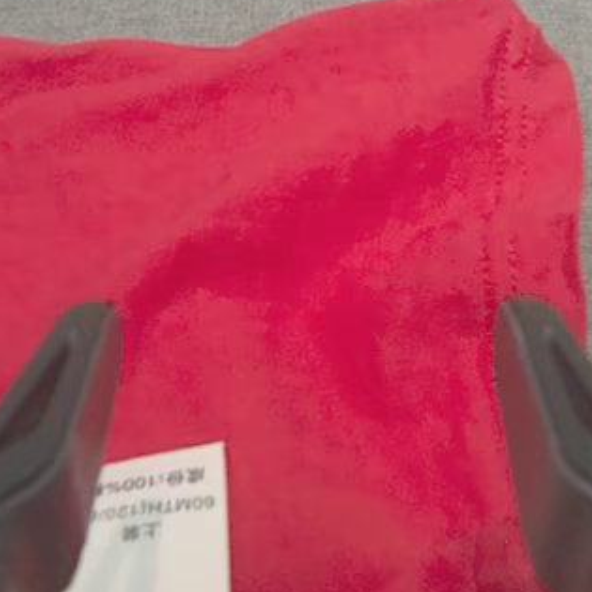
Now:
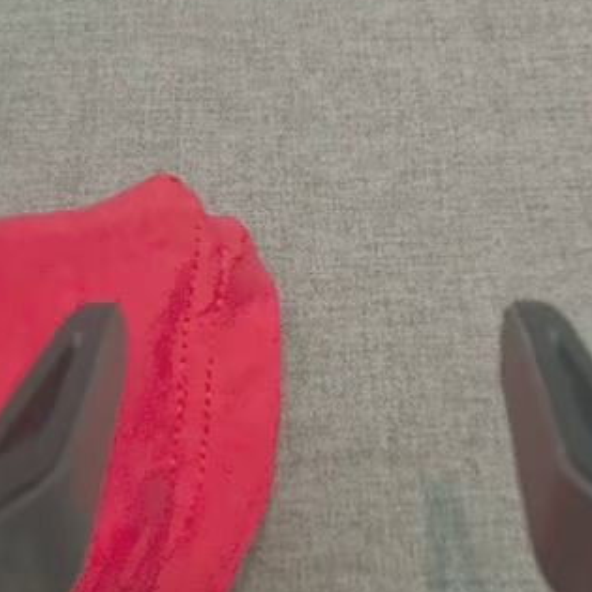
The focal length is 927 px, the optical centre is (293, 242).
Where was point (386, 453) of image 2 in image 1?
out of view
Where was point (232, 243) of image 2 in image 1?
[527, 40]
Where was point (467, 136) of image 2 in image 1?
out of view
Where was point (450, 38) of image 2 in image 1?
out of view
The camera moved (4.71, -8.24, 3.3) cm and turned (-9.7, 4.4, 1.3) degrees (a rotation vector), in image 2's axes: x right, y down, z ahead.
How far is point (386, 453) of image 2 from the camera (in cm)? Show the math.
Match in image 1: out of view, so can't triangulate
Depth ≈ 15.7 cm
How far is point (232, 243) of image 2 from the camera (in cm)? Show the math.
Match in image 1: (527, 40)
Lens distortion: small
Without the rotation = (527, 40) rotated by (9.7, -4.4, -1.3) degrees = (456, -132)
Disparity in y = -132 − 243 = -375 px
Pixels from centre = -132 − 242 = -374 px
Depth = (focal length × move down − pixels from centre × move ahead) / disparity = (927 × (-8.24) − (-374) × 3.3) / (-375) = (-7638.48 − (-1234.2)) / (-375) = -6404.28 / (-375) = 17.1 cm
